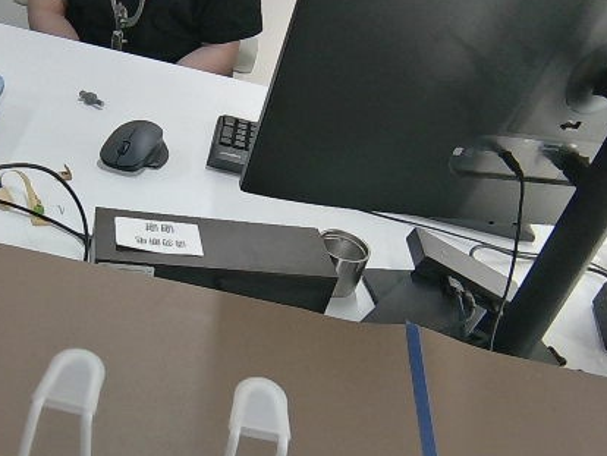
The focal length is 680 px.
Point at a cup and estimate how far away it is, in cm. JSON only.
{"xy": [348, 249], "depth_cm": 72.8}
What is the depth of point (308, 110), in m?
0.537
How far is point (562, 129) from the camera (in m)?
0.581
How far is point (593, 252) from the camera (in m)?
0.560
